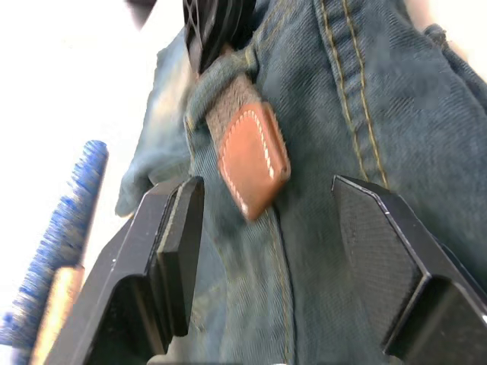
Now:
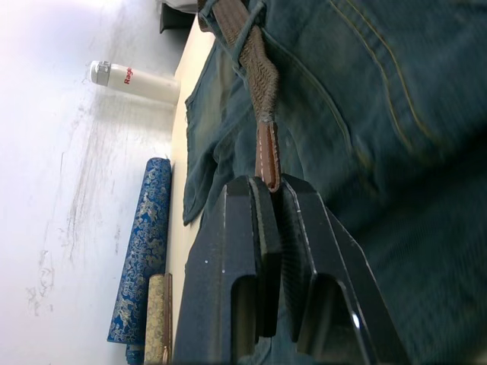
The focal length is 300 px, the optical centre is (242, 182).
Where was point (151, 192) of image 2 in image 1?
[82, 176]
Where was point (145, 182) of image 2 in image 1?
[74, 162]
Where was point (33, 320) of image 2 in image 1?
out of view
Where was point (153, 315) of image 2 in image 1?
[52, 313]
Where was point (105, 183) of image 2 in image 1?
[26, 156]
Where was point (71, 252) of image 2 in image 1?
out of view
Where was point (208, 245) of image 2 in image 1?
on the gripper
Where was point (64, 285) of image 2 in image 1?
out of view
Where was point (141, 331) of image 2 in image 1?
[35, 330]
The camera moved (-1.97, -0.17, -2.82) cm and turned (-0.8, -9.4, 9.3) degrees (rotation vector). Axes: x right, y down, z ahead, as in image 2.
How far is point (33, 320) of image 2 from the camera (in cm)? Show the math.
Match in image 1: out of view, so can't triangulate
Depth ≈ 51.1 cm
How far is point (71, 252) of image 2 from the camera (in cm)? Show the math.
Match in image 1: out of view, so can't triangulate
Depth ≈ 58.1 cm
